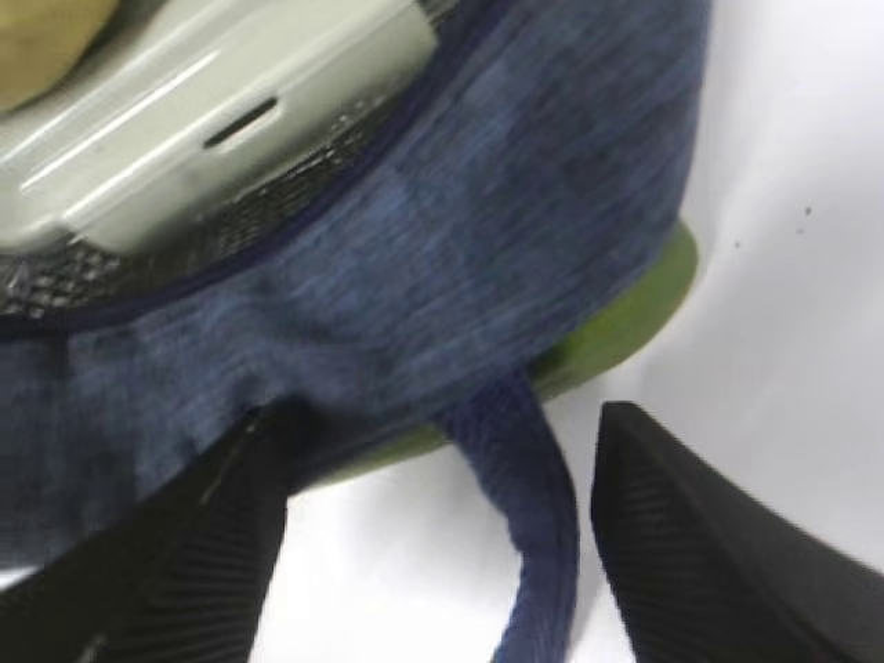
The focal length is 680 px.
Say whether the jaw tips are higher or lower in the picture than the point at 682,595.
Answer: Higher
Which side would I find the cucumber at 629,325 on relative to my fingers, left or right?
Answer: Right
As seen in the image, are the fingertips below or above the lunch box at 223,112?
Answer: Below
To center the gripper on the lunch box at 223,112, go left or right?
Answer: Left
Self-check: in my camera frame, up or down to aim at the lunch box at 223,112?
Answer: Up
